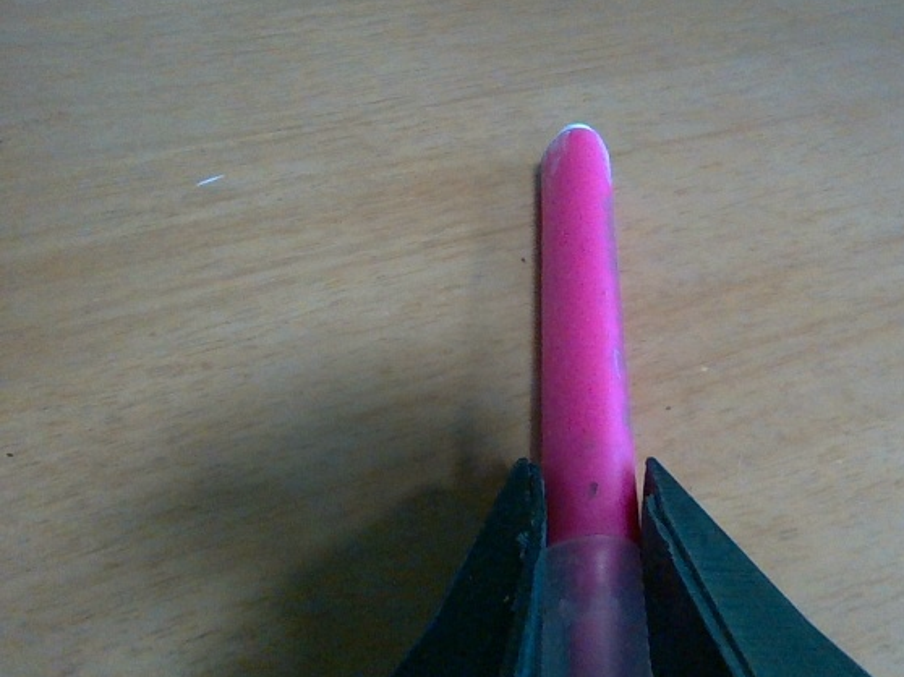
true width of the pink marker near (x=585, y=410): 0.015 m.
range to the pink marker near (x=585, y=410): 0.104 m.
